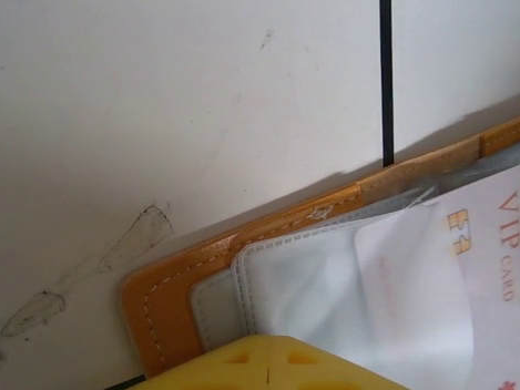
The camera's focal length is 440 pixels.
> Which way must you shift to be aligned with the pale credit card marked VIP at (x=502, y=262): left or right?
Looks like right.
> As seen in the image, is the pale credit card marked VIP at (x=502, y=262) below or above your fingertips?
The pale credit card marked VIP at (x=502, y=262) appears above the fingertips in the image.
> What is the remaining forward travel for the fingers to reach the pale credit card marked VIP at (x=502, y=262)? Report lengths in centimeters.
Close to 2.9 centimeters.
